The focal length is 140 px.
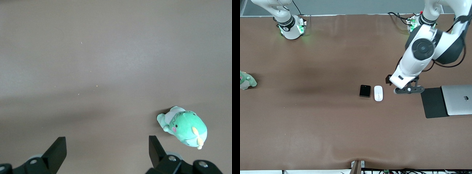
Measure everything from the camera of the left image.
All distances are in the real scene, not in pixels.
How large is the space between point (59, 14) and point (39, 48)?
14.9 cm

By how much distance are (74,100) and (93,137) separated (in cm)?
17.7

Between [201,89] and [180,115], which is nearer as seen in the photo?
[180,115]

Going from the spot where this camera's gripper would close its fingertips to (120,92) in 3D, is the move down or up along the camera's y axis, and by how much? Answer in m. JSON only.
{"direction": "up", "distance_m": 0.038}

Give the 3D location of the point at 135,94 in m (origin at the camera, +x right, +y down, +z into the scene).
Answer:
(0.076, 0.029, 0.574)

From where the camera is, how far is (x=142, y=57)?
1.828 ft

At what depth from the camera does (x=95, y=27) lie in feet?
1.753

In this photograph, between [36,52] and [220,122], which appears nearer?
[36,52]

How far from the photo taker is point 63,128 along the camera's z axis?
1.894 feet

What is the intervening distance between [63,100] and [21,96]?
16.3 cm

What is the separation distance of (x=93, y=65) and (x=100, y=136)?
29.6cm

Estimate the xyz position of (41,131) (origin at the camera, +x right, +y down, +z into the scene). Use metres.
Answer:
(-0.311, 0.180, 0.575)

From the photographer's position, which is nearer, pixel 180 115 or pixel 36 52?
pixel 180 115

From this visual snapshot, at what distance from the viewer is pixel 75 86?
560mm

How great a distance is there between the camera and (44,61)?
0.542m

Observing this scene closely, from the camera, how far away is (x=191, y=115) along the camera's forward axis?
43.6cm

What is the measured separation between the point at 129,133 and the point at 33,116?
0.402 meters

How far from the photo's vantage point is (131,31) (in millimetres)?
543

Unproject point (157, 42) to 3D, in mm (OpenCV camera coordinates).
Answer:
(159, -176, 552)

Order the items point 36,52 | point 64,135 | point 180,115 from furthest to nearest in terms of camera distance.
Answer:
1. point 64,135
2. point 36,52
3. point 180,115

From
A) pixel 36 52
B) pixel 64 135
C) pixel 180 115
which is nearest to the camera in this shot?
pixel 180 115

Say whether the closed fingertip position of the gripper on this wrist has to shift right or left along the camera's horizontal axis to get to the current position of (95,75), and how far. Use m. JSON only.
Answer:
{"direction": "left", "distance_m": 0.075}

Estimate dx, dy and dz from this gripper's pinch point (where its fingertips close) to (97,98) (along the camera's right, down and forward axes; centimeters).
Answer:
(-6.5, -1.6, 40.6)

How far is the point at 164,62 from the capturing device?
0.563 metres

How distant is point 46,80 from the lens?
0.551 m

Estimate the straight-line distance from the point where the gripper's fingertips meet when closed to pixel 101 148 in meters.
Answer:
0.479

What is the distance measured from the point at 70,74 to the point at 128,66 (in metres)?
0.230
